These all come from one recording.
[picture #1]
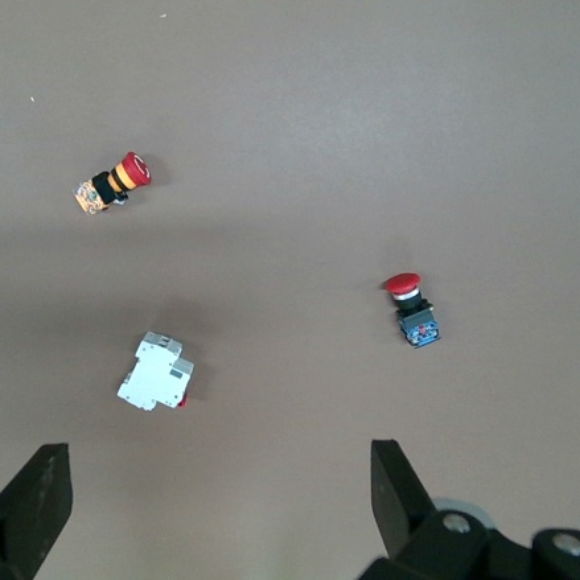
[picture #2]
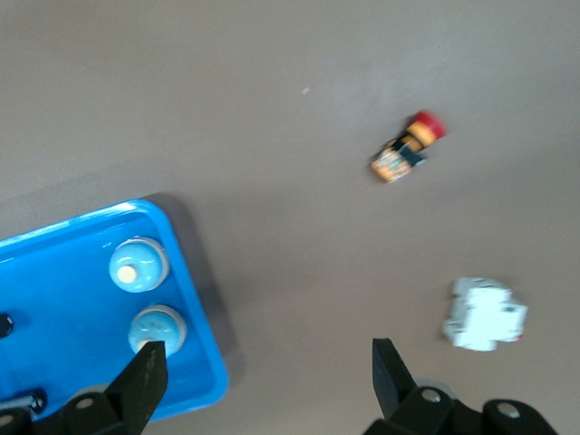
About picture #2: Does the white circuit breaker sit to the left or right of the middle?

Right.

